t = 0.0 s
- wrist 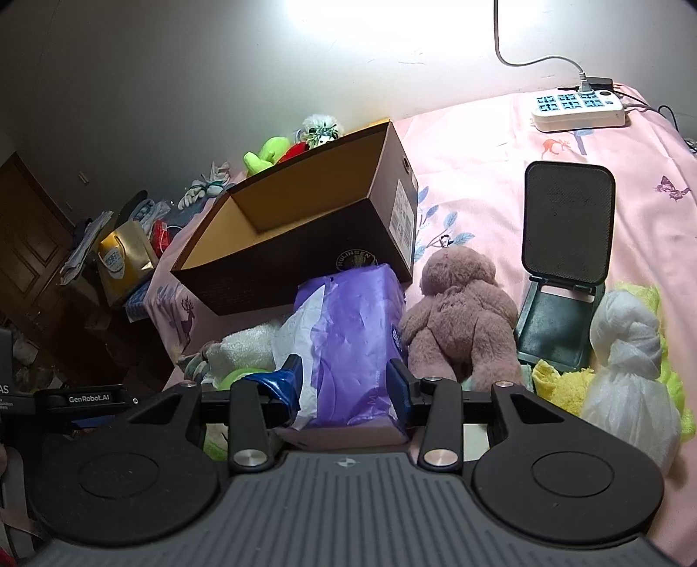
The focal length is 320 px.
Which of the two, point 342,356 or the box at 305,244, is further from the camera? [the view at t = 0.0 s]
box at 305,244
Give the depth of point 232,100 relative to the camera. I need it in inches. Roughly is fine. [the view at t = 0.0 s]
30
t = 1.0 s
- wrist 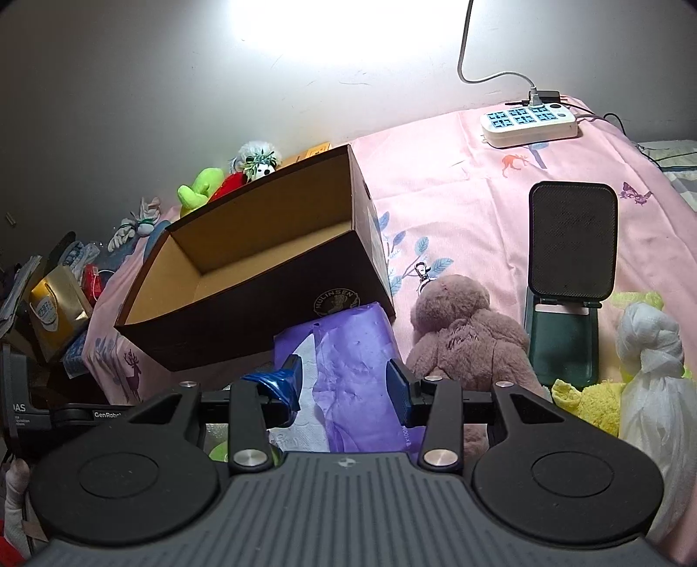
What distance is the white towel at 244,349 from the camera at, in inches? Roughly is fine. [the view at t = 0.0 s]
12
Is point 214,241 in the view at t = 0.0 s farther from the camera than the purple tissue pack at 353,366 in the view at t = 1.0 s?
Yes
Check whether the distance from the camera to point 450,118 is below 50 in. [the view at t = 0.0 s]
Yes
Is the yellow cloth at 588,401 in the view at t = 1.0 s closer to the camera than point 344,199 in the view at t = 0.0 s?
Yes
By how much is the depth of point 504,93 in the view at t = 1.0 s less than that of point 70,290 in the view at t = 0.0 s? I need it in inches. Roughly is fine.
14
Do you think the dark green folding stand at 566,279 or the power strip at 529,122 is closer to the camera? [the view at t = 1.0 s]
dark green folding stand
